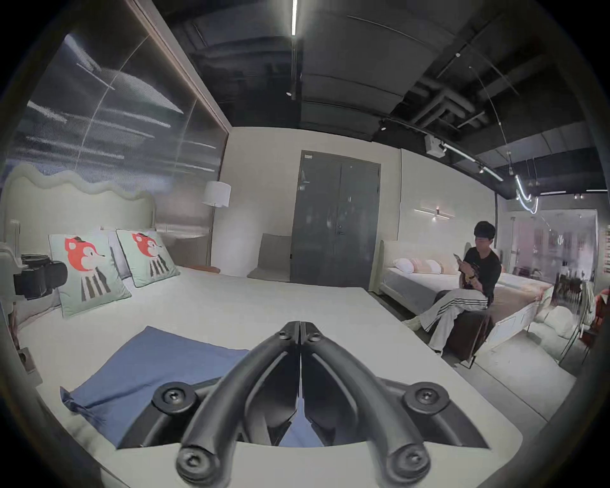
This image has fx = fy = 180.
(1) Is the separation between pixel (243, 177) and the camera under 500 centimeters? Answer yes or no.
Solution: Yes
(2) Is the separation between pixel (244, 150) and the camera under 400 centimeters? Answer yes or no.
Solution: Yes
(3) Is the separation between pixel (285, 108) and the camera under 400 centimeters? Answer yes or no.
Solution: Yes
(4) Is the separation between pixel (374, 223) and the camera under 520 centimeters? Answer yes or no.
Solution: Yes
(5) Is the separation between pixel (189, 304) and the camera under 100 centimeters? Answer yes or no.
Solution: Yes
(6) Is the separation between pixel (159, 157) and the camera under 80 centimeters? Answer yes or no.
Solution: No
